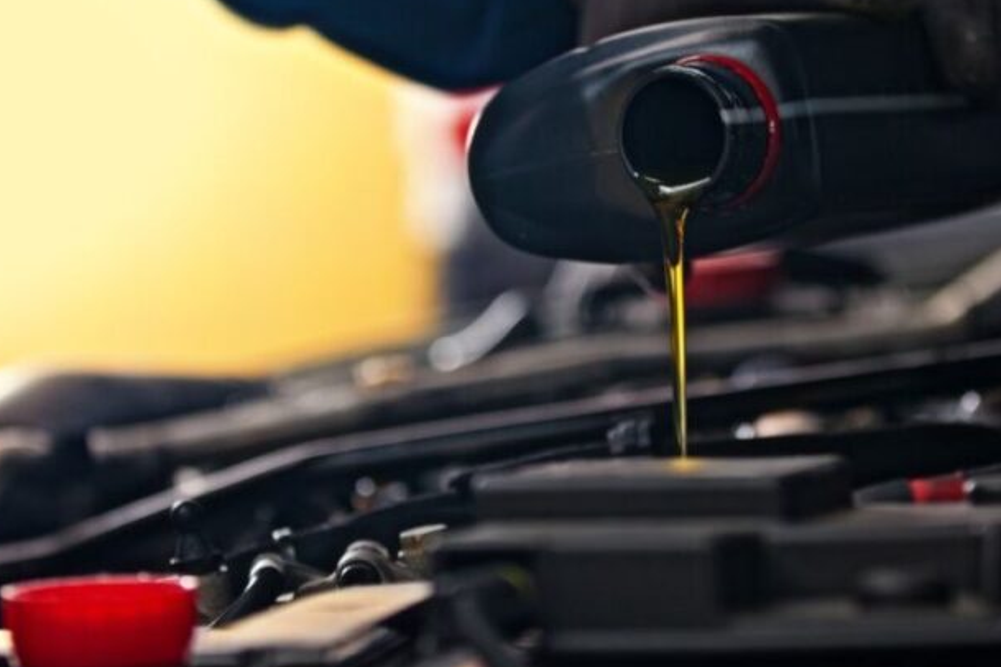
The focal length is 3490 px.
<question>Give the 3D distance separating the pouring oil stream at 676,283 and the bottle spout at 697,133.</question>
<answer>4.7 centimeters</answer>
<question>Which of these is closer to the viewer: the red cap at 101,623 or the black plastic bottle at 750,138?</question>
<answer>the red cap</answer>
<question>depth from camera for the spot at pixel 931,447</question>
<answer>105.5 centimeters</answer>
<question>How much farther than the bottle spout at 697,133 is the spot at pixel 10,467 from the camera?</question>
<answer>39.8 centimeters</answer>
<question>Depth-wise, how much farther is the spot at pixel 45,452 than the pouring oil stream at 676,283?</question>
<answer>39.9 centimeters</answer>
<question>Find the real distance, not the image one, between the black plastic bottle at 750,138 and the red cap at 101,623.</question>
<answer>25.9 centimeters</answer>
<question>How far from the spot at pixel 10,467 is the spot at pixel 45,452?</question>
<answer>2.0 centimeters</answer>
